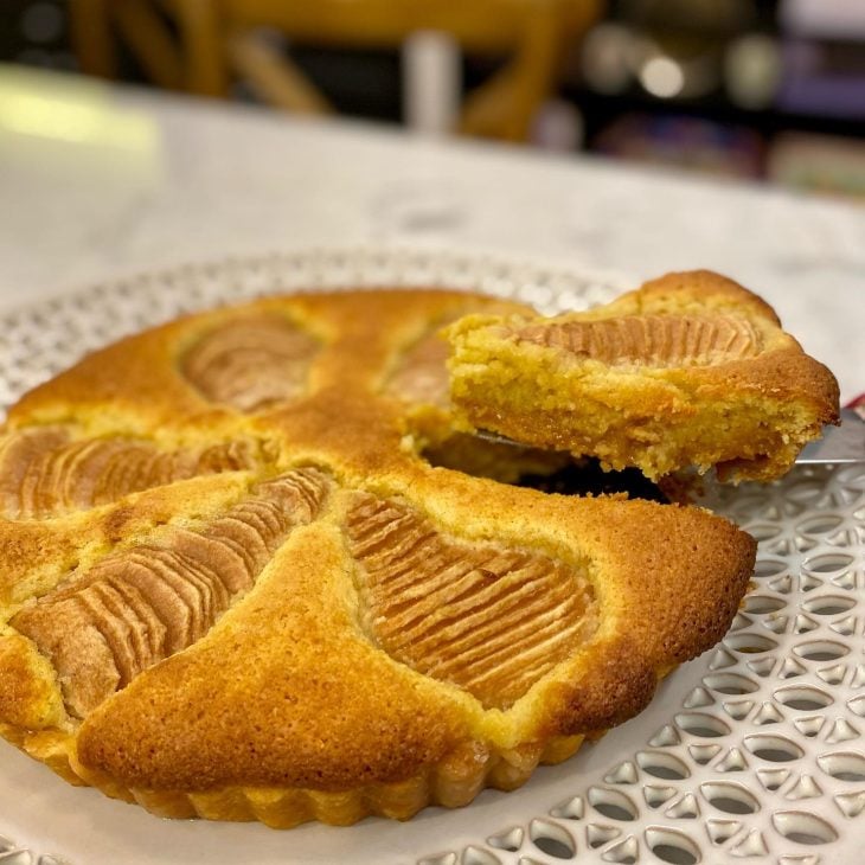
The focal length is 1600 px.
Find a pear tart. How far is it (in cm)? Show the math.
Location: (647, 382)
Opposite edges: (452, 367), (835, 392)
Span in pixels = √((835 − 452)² + (392 − 367)²) = 384 px
Real span ≈ 11.0 cm
Depth = focal length × real span / span in pixels = 1600 × 11.0 / 384 = 45.8 cm
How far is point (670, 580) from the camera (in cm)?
42.5
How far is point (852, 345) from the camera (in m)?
0.595
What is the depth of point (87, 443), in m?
0.489
